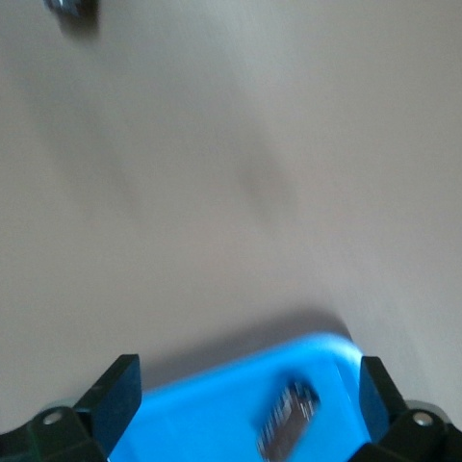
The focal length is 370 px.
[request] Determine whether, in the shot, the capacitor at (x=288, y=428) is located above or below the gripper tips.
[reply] In the shot, the capacitor at (x=288, y=428) is below the gripper tips.
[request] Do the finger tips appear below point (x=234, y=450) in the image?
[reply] Nope.
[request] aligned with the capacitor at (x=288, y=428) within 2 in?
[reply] nope
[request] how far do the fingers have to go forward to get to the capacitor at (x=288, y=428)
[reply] 11.7 cm more.
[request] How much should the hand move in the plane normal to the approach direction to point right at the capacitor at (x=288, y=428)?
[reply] It's 2.2 cm to the right and 10.0 cm down.
